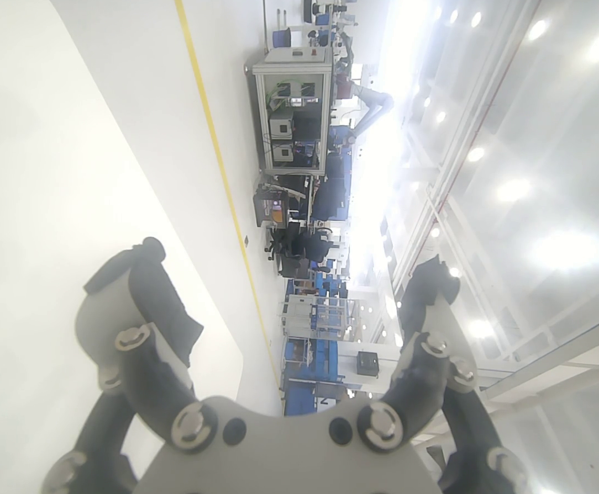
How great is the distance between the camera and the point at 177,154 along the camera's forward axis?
155.5 cm

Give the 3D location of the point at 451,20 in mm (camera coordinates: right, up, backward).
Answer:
(3128, 4658, -5344)

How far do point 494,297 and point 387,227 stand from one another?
2942mm

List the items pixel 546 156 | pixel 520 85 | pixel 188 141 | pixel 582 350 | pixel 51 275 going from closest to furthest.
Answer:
pixel 51 275 → pixel 188 141 → pixel 582 350 → pixel 546 156 → pixel 520 85

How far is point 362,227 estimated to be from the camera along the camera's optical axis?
21.514ft

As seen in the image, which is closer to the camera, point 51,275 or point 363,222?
point 51,275

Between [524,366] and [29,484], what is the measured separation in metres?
6.077

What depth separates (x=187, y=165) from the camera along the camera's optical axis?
1.676 m

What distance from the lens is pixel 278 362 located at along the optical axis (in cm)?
568.0

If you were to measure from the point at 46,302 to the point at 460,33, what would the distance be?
24.980 ft

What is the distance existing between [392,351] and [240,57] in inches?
279.83

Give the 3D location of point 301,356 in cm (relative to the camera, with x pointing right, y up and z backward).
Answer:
(6.2, -288.1, -630.0)

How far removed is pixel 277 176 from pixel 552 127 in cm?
427.7

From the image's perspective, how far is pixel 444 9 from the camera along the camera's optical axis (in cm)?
523.4

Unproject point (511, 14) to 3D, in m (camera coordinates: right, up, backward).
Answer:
(3.632, 3.973, -4.463)

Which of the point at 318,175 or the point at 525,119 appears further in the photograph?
the point at 525,119

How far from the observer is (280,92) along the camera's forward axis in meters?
2.865

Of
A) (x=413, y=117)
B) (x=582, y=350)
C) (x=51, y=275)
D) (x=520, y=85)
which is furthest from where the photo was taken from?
(x=413, y=117)

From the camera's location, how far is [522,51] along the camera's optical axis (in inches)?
177.90

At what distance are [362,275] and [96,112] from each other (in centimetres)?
711.2

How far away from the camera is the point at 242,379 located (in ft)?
10.008

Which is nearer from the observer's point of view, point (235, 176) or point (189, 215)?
point (189, 215)

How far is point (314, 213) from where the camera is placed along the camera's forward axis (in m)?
3.823
